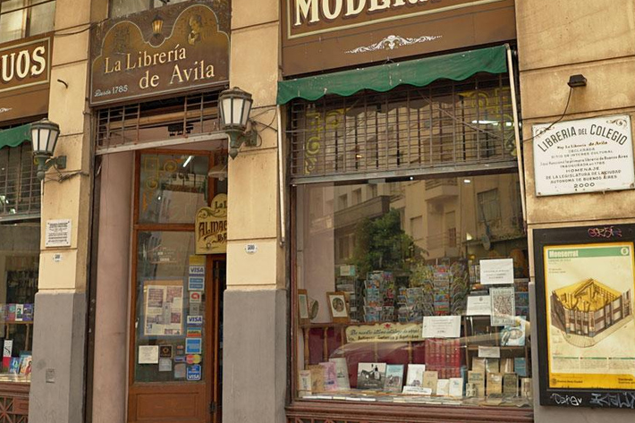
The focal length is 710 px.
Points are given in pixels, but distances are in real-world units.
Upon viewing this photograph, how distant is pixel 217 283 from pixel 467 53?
525 cm

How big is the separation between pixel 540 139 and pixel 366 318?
113 inches

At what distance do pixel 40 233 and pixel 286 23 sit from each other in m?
4.46

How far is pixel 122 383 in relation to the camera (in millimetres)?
9930

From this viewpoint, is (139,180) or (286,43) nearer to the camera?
(286,43)

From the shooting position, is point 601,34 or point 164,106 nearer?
point 601,34

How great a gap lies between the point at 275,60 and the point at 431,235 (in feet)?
8.92

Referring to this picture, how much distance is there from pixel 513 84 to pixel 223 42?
3.58 metres

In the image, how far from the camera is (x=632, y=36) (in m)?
6.74

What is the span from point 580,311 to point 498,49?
2691 mm

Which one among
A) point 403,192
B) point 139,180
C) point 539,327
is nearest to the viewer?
point 539,327

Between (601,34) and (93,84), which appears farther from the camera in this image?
(93,84)

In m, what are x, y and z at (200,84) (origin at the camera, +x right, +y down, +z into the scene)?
(-1.44, -1.56, 8.70)

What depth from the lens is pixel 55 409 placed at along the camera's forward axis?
29.4ft

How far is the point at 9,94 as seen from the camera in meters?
10.1

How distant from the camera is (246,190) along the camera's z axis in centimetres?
817

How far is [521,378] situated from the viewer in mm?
7164

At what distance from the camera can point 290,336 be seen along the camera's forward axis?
7.99m

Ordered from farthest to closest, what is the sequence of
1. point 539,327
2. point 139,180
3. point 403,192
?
1. point 139,180
2. point 403,192
3. point 539,327

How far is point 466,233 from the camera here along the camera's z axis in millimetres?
7859

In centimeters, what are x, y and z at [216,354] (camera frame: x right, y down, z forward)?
(-148, 211, 1037)

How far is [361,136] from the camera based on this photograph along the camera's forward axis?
8.04m

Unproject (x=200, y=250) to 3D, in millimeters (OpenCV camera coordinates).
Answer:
(-1743, 588, 10541)
